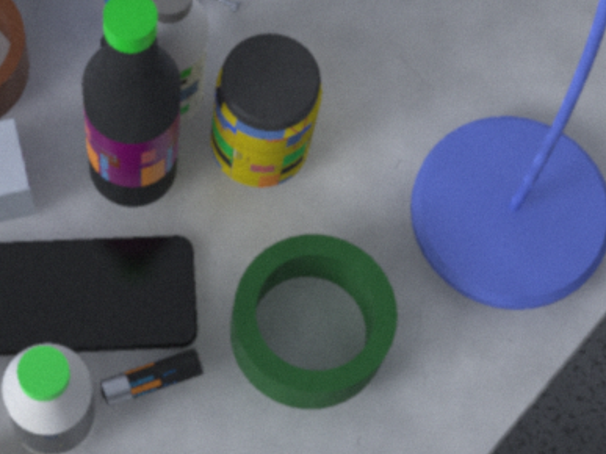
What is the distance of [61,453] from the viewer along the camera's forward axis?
1039mm

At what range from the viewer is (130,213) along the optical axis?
111.0 cm

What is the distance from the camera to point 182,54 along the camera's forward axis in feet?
3.381

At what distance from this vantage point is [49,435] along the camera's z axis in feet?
3.231

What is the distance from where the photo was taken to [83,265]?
1087 millimetres

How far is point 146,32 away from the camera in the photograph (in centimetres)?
90.1

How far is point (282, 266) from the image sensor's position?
1.065 m

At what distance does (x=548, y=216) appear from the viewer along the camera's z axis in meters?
1.117

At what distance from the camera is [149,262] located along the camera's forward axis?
1.091 metres
